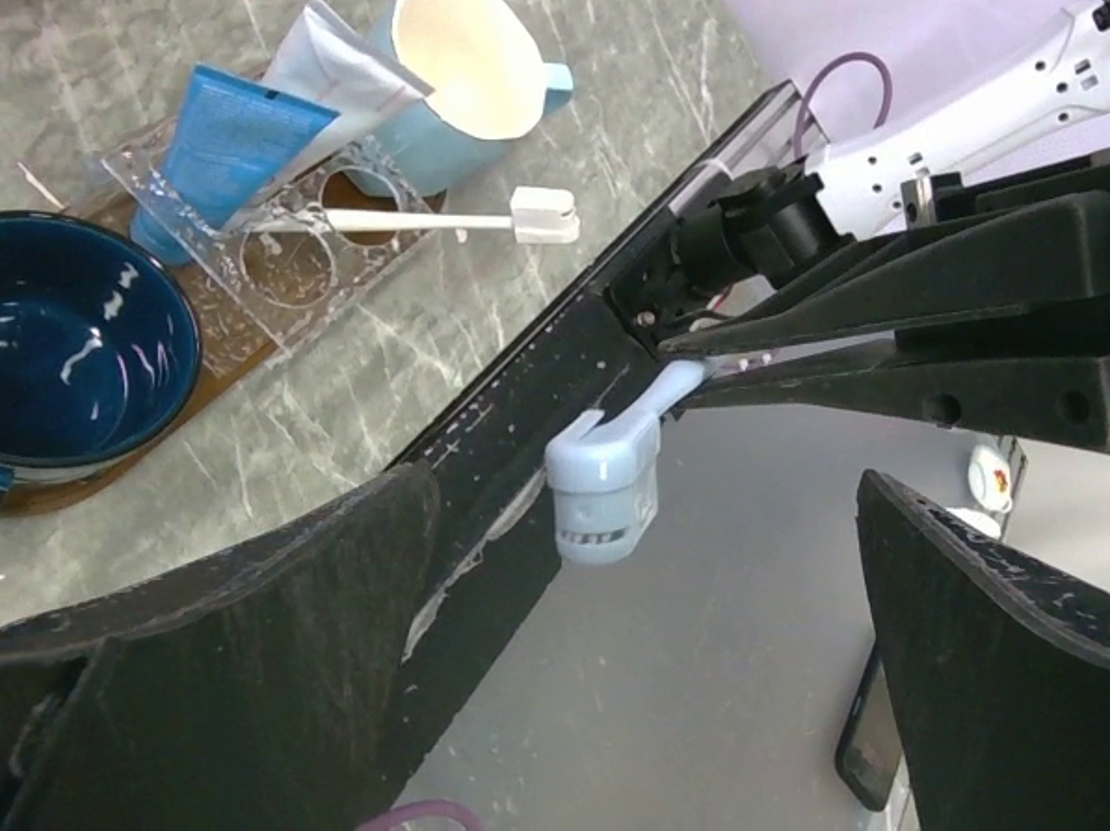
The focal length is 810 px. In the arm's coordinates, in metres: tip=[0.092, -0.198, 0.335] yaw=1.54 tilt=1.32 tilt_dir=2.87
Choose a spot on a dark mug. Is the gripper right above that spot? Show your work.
Dark mug: at (45, 352)
Going straight down, the gripper lands at: (622, 488)
Error right in the image: about -0.075 m
Error up in the image: about 0.087 m
Image right, in the arm's axes = (cos(yaw), sin(yaw)) = (cos(1.54), sin(1.54)) = (0.031, 1.000)
Image up, in the arm's axes = (-sin(yaw), cos(yaw)) = (-1.000, 0.031)
Move = error right * image right + error up * image up = -0.075 * (0.031, 1.000) + 0.087 * (-1.000, 0.031) = (-0.089, -0.072) m
New position = tip + move = (0.092, -0.198) + (-0.089, -0.072) = (0.003, -0.270) m
Length of the move = sqrt((-0.089)^2 + (-0.072)^2) = 0.114 m
Lined up (within 0.02 m)? 0.114 >= 0.02, so no
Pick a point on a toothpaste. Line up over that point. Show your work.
Toothpaste: at (248, 125)
Going straight down, the gripper lands at: (622, 488)
Error right in the image: about -0.045 m
Error up in the image: about 0.145 m
Image right, in the arm's axes = (cos(yaw), sin(yaw)) = (cos(1.54), sin(1.54)) = (0.031, 1.000)
Image up, in the arm's axes = (-sin(yaw), cos(yaw)) = (-1.000, 0.031)
Move = error right * image right + error up * image up = -0.045 * (0.031, 1.000) + 0.145 * (-1.000, 0.031) = (-0.146, -0.041) m
New position = tip + move = (0.092, -0.198) + (-0.146, -0.041) = (-0.054, -0.239) m
Length of the move = sqrt((-0.146)^2 + (-0.041)^2) = 0.152 m
Lined up before the move (within 0.02 m)? 0.152 >= 0.02, so no
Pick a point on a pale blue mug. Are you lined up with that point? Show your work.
Pale blue mug: at (450, 32)
Going straight down, the gripper lands at: (622, 488)
Error right in the image: about 0.033 m, after correcting for the viewing angle (in raw pixels, the point is left of the landing spot)
Error up in the image: about 0.253 m
Image right, in the arm's axes = (cos(yaw), sin(yaw)) = (cos(1.54), sin(1.54)) = (0.031, 1.000)
Image up, in the arm's axes = (-sin(yaw), cos(yaw)) = (-1.000, 0.031)
Move = error right * image right + error up * image up = 0.033 * (0.031, 1.000) + 0.253 * (-1.000, 0.031) = (-0.252, 0.041) m
New position = tip + move = (0.092, -0.198) + (-0.252, 0.041) = (-0.160, -0.157) m
Length of the move = sqrt((-0.252)^2 + 0.041^2) = 0.255 m
Lined up (within 0.02 m)? 0.255 >= 0.02, so no
